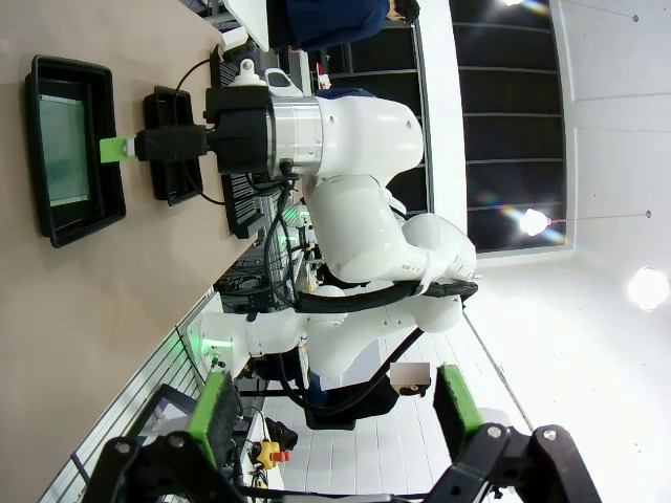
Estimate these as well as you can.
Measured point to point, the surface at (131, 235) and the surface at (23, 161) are 21.7 cm apart.
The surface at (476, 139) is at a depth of 536.2 cm.
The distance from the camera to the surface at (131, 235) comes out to 47.1 cm.
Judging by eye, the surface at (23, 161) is 26.4 cm from the camera.
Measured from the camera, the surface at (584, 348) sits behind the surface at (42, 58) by 315.7 cm.
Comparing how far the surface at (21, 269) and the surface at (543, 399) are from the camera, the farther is the surface at (543, 399).
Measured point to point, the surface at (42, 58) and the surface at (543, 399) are 376.4 cm apart.
